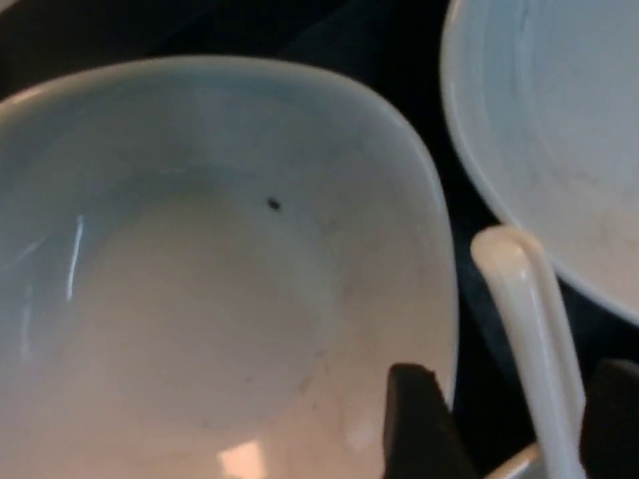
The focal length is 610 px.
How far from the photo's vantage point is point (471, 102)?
153 mm

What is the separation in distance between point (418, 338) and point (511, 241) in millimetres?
33

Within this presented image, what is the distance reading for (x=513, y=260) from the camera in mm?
139

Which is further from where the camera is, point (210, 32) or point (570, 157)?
point (570, 157)

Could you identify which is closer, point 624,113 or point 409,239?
point 409,239

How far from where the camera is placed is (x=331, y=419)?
0.172 m

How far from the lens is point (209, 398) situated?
17.4 centimetres

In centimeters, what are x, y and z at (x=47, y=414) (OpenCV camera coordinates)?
(-7.4, 4.8, 16.3)

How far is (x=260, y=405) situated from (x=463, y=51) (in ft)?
0.362

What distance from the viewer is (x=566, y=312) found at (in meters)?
0.180

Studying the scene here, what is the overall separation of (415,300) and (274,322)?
0.139ft

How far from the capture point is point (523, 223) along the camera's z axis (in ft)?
0.500

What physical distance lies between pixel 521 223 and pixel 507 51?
0.159 ft

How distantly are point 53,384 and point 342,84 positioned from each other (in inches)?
4.40

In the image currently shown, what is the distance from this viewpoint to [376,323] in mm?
163

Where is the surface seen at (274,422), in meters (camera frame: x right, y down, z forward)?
(-0.013, 0.054, 0.177)

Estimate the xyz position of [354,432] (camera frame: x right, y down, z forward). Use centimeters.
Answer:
(1.0, 5.3, 16.8)

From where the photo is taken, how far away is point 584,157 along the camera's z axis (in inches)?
6.86

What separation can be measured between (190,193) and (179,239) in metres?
0.013

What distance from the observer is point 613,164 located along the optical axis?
0.175m
